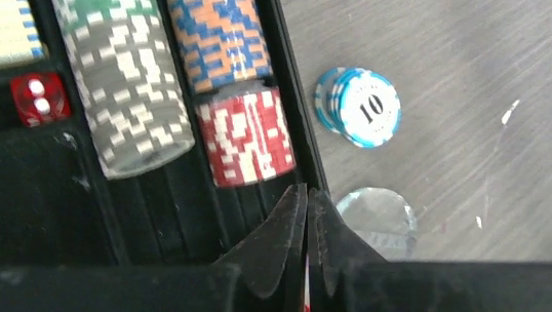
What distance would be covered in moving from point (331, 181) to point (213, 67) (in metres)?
0.11

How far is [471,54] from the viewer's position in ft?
1.02

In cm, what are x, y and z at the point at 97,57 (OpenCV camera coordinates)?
(-6.8, -3.8, 17.4)

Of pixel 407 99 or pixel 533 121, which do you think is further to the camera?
pixel 533 121

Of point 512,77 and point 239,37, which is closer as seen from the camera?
point 239,37

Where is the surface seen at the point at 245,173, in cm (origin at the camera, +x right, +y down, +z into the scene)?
(-1.3, 0.8, 19.8)

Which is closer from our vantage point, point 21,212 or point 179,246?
point 21,212

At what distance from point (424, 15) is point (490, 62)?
0.07m

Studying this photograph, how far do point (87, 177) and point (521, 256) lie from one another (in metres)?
0.31

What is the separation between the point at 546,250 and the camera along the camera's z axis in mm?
347

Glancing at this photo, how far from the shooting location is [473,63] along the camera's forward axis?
0.31m

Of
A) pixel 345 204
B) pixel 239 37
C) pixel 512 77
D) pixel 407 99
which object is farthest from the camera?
pixel 512 77

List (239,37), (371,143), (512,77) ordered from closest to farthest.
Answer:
(239,37)
(371,143)
(512,77)

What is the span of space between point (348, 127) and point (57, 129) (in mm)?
136

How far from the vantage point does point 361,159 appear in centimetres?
27.4

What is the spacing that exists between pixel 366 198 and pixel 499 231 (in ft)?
0.42

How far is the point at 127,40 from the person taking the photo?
17.5cm

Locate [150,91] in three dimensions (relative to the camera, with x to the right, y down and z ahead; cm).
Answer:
(-4.9, -2.6, 17.9)

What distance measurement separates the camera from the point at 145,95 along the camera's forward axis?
0.18 metres

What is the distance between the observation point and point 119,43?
0.17 metres

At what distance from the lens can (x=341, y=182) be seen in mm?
269

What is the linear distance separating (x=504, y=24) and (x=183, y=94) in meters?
0.26

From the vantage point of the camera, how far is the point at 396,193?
0.28m
